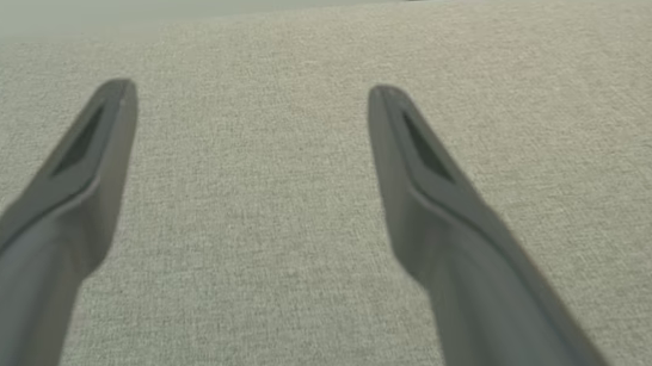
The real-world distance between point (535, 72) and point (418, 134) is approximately 13 inches.
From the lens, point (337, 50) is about 17 inches away.
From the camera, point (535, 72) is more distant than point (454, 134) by 2 inches.
